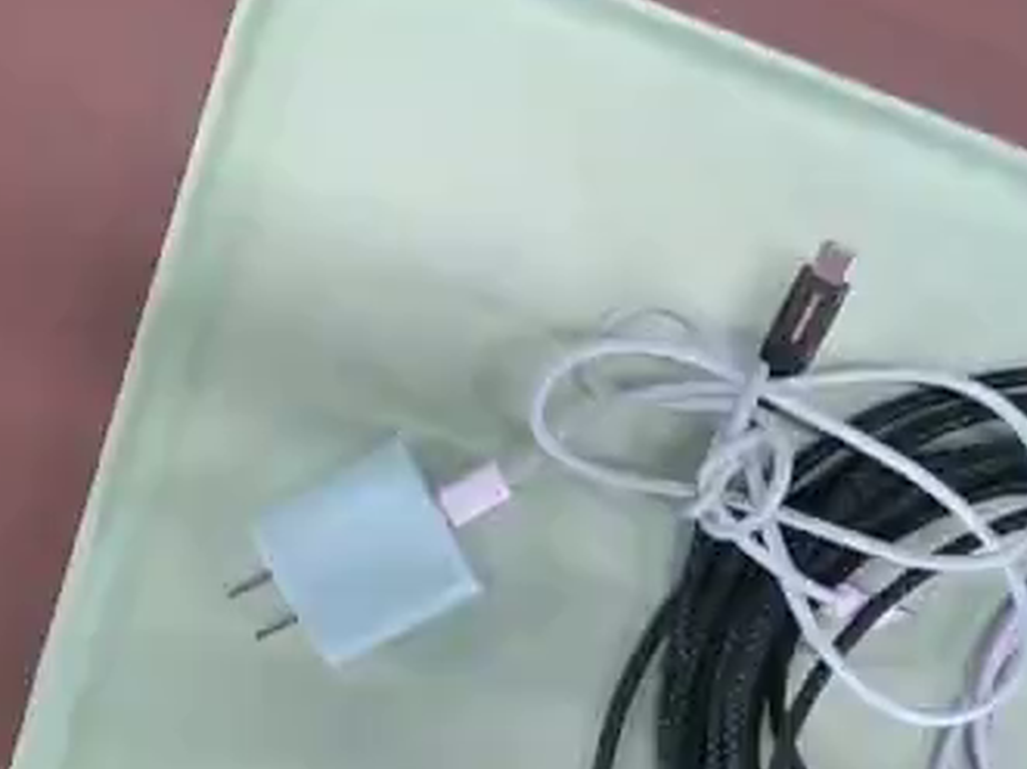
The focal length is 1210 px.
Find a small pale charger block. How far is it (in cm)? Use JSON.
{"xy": [364, 559], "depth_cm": 30.5}
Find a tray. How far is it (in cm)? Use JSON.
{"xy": [466, 150], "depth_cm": 29.4}
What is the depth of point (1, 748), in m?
0.324
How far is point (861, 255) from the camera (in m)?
0.301
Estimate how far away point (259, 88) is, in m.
0.289
